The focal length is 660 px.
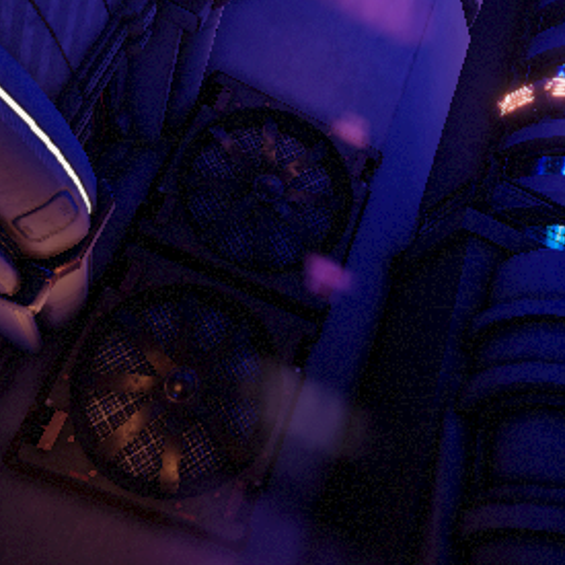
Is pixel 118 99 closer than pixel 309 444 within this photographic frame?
Yes

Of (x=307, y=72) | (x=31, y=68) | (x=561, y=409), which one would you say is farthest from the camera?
(x=307, y=72)

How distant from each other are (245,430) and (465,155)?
16.3 meters

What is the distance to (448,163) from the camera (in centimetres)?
2459

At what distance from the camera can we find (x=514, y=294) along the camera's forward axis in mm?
12172

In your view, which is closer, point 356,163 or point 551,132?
point 356,163

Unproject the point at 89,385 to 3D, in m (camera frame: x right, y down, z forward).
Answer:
(-3.29, 1.69, 12.12)

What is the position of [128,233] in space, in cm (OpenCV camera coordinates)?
(-289, -101, 1283)

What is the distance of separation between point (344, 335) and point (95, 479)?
6108mm

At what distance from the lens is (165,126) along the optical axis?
1398 cm

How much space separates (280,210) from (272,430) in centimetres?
430

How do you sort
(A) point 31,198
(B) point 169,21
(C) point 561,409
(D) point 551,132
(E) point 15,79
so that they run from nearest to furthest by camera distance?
(E) point 15,79 → (A) point 31,198 → (B) point 169,21 → (C) point 561,409 → (D) point 551,132

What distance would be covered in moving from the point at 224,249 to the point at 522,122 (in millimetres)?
16273

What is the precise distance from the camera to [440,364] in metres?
12.5

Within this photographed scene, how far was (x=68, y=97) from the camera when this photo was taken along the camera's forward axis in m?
8.15

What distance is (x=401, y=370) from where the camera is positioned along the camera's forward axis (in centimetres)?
1430

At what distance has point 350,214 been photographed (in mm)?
13906

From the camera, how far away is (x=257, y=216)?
13.6 metres

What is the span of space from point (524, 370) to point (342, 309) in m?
5.08

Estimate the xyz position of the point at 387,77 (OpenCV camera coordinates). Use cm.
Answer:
(270, -528, 1612)

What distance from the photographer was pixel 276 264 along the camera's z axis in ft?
45.0

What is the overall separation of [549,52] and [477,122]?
407 cm

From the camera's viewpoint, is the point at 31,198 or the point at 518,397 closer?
the point at 31,198
